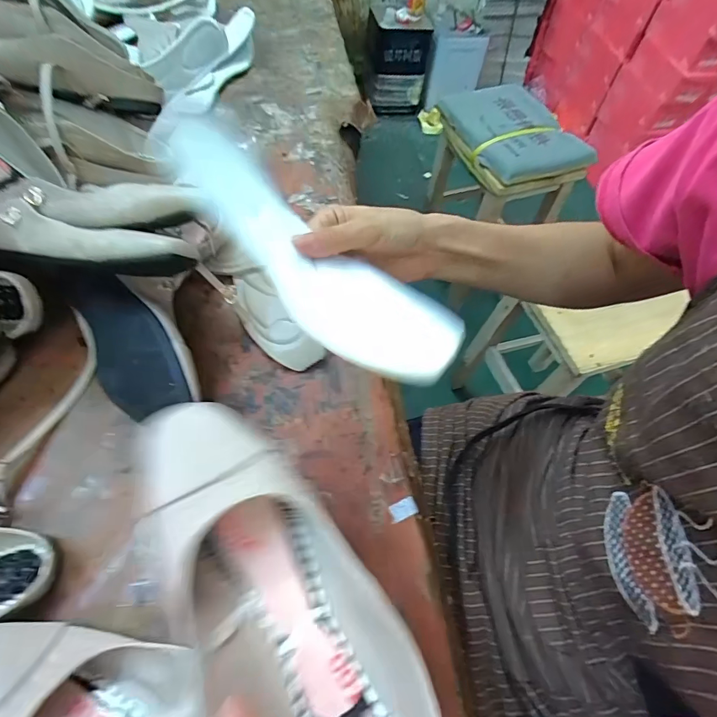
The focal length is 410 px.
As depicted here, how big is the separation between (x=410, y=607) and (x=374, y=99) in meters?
2.03

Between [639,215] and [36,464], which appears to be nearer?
[639,215]

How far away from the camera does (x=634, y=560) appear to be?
0.26 meters

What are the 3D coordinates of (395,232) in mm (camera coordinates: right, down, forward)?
(27, -91, 296)

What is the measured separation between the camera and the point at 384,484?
0.38 meters

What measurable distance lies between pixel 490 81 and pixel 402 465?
6.924ft

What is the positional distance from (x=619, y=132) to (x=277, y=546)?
1963 mm

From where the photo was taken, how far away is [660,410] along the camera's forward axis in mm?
223

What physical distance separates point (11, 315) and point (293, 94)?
53.7 cm

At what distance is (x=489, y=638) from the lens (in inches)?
14.47

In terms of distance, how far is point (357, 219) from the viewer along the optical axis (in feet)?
0.96

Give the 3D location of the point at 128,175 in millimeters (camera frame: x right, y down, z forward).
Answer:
(-269, -215, 476)

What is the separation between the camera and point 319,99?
676 mm

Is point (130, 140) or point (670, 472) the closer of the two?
point (670, 472)

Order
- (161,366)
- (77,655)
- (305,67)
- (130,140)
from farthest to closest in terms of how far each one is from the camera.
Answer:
(305,67)
(130,140)
(161,366)
(77,655)

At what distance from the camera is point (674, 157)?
0.855 ft

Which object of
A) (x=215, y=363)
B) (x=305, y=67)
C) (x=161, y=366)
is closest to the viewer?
(x=161, y=366)

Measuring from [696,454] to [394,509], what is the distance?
0.23m

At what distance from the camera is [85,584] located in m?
0.33

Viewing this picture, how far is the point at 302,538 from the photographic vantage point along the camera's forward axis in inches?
10.22

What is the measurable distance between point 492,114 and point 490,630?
107.0 centimetres

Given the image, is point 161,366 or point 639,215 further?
point 161,366

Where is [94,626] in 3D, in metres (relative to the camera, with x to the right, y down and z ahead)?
(-0.202, 0.205, 0.311)
